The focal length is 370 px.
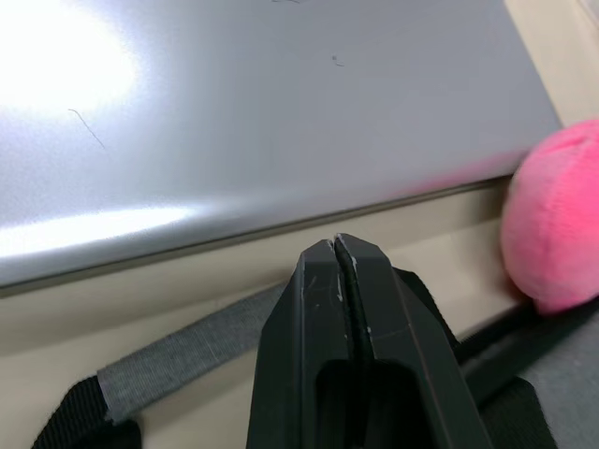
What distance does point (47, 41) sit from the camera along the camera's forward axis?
0.111 metres

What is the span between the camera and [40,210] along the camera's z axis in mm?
100

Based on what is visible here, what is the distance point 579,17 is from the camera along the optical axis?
28.0 cm

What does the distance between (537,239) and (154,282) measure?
14.4cm

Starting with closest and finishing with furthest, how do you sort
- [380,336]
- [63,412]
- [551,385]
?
[380,336] < [63,412] < [551,385]

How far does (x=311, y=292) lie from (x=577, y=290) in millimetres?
139

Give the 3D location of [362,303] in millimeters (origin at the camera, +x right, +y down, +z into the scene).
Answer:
(11, 15, 66)

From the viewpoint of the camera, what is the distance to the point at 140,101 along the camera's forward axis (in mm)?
117

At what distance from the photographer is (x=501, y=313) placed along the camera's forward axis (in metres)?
0.167

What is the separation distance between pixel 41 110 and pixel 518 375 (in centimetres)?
18.1

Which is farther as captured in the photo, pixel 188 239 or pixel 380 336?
pixel 188 239

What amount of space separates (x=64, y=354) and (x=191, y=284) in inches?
1.53

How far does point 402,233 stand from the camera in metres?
0.159

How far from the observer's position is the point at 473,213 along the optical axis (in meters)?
0.178

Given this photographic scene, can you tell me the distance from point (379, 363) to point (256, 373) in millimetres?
20

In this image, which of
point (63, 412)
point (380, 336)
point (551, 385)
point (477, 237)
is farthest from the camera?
point (477, 237)

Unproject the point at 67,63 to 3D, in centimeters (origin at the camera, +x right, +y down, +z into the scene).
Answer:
(-7.1, -4.8, 11.2)

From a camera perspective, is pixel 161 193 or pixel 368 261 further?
pixel 161 193

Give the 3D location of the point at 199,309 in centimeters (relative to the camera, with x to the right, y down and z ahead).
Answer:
(-3.2, 2.8, 11.8)

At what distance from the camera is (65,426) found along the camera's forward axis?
3.70 inches

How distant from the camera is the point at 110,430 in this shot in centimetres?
9.7

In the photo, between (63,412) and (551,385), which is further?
(551,385)

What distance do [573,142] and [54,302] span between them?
0.194 metres
